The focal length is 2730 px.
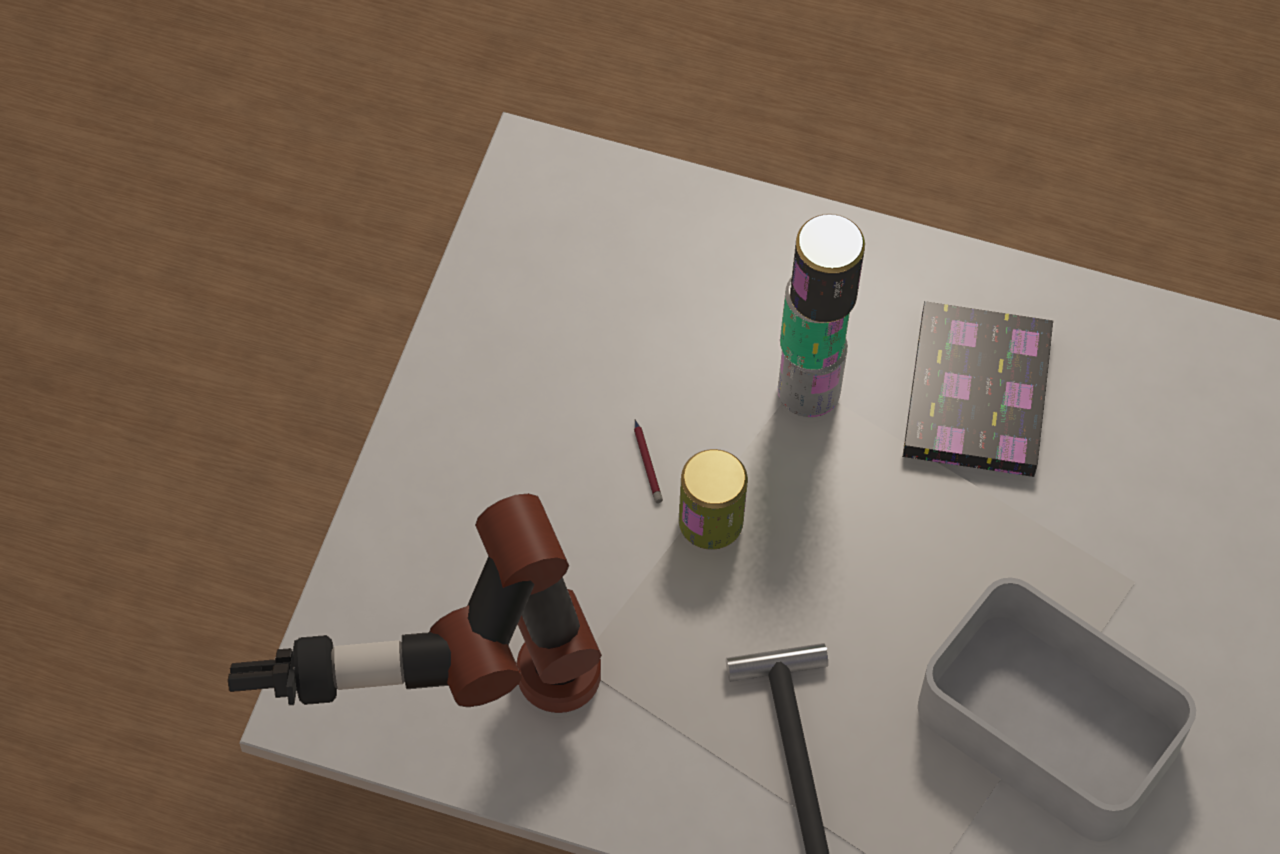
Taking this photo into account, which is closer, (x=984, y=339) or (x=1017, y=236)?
(x=984, y=339)

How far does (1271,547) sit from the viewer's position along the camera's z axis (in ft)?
10.17

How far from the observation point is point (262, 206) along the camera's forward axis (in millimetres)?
4431

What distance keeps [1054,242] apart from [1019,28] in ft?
1.42

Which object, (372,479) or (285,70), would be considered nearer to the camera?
(372,479)

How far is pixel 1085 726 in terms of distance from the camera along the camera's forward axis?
2.98 meters

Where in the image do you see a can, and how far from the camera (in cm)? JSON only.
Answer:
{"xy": [827, 268], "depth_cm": 288.3}

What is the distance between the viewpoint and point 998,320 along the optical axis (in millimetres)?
3207

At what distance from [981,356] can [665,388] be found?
1.216ft

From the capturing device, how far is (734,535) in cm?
307.4

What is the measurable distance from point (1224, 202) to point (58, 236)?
189.5 centimetres

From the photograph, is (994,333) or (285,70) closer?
(994,333)

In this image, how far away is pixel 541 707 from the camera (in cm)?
298.0

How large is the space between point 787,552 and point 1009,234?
1478 millimetres

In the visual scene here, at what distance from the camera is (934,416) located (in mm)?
3143

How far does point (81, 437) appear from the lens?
4.22 metres

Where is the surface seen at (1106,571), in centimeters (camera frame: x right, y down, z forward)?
(52.7, 16.3, 308.1)

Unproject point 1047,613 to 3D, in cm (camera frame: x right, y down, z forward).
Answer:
(44.5, 20.4, 297.9)
